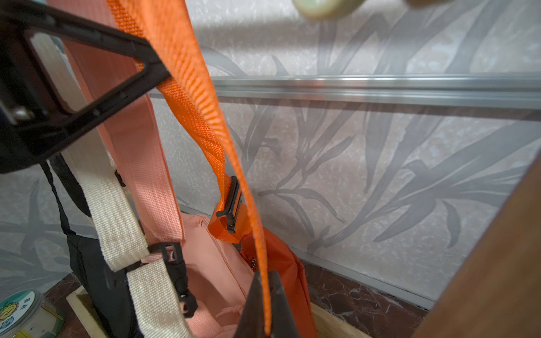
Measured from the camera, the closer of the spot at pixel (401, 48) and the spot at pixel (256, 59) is the spot at pixel (401, 48).
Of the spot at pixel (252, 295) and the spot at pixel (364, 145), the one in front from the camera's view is the spot at pixel (252, 295).
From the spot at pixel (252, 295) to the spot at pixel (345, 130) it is 0.314 m.
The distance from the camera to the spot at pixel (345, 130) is 0.331 m.
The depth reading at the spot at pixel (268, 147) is 0.421 m.
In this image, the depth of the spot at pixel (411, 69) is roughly 0.255 m.
